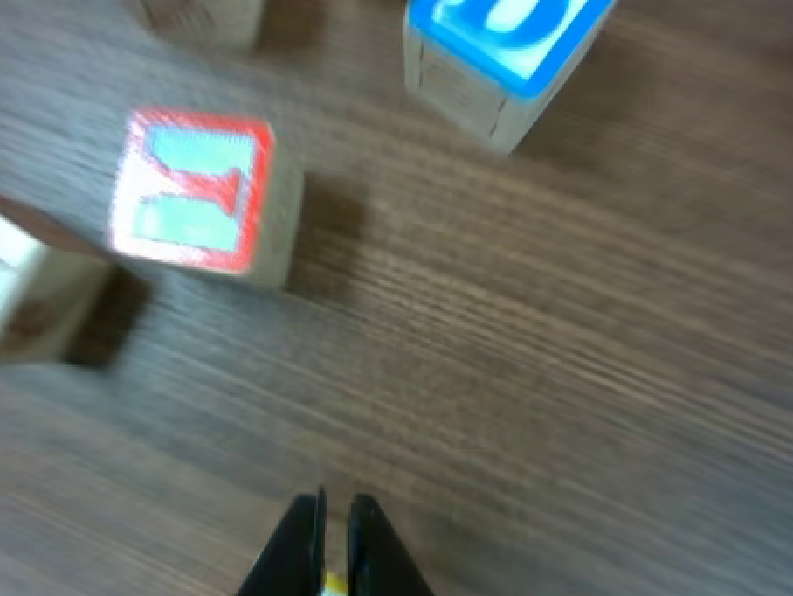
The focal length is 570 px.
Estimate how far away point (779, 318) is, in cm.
12.1
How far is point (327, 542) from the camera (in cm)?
13.2
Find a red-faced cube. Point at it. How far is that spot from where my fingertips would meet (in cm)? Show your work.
Where the fingertips would meet: pixel (334, 521), depth ~ 9.5 cm
Red-faced cube: pixel (196, 193), depth ~ 10.8 cm
Forward = object depth - fingertip depth = 10.8 - 9.5 = 1.3 cm
Right of the fingertips ~ -2.6 cm
Down from the fingertips ~ -5.8 cm
Straight-line distance = sqrt(forward**2 + right**2 + down**2) = sqrt(1.3**2 + (-2.6)**2 + (-5.8)**2) = 6.5 cm
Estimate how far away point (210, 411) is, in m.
0.138
